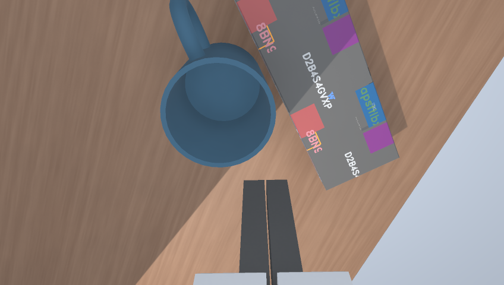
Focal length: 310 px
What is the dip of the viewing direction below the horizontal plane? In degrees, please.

67 degrees

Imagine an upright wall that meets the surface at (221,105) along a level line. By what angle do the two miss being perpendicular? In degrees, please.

0 degrees

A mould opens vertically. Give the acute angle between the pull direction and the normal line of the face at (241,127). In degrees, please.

90 degrees

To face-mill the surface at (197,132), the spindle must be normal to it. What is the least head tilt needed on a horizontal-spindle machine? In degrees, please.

0 degrees

